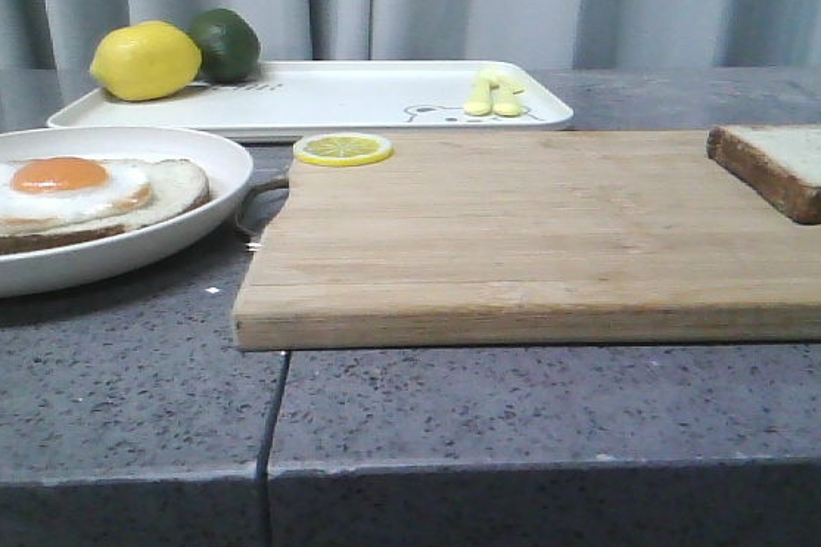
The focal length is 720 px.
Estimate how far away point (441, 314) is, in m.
0.256
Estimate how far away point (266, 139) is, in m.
0.497
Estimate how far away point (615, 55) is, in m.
0.883
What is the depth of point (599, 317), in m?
0.258
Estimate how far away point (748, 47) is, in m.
0.897
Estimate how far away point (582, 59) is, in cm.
82.9
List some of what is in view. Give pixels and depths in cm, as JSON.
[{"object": "white round plate", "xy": [227, 170], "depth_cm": 39.4}, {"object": "fried egg", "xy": [3, 195], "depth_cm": 33.3}, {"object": "white bread slice", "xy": [806, 187], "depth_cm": 32.0}, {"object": "green lime", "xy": [230, 49], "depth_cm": 65.6}, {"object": "lemon slice", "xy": [375, 149], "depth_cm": 41.2}, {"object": "white rectangular tray", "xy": [466, 105], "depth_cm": 57.0}]
